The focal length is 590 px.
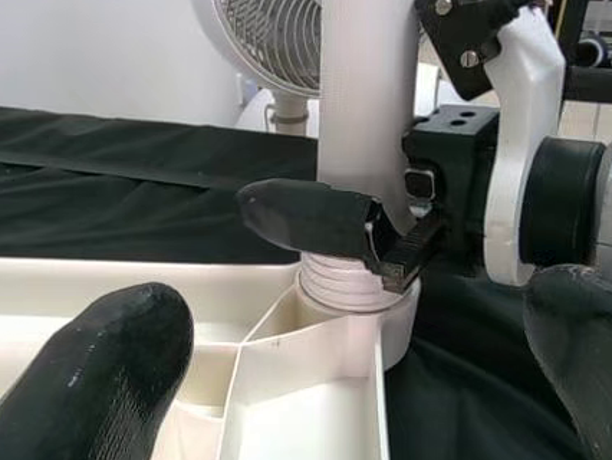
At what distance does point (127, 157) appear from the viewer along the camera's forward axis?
449 mm

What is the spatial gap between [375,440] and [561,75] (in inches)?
5.76

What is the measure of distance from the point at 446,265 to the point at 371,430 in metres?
0.073

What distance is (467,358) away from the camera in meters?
0.281

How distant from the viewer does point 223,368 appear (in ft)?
0.780

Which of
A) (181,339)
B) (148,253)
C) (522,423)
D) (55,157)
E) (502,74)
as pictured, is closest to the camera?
(181,339)

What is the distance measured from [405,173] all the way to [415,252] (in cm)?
3.7

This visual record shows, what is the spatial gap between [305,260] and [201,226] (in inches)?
5.07

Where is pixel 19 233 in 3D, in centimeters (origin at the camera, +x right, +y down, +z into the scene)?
(-17.4, 0.2, 35.5)

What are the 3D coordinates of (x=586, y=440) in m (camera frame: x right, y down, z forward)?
(0.040, 0.030, 0.084)

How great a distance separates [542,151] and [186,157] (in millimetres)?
309

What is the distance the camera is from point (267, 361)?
240 mm

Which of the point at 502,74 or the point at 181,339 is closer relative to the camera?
the point at 181,339

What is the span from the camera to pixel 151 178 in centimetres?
41.7

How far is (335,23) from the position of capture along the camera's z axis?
0.729 ft

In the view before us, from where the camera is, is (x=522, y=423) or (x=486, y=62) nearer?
(x=486, y=62)

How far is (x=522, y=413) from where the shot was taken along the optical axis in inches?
10.13

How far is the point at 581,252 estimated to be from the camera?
0.202 meters

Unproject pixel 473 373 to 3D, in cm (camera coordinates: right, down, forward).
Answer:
(7.8, 6.7, 27.4)

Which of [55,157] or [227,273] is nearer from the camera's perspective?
[227,273]

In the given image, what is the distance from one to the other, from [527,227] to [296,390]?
0.114 m

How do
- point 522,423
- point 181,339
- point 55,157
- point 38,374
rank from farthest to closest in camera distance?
point 55,157
point 522,423
point 181,339
point 38,374

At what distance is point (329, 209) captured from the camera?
220mm
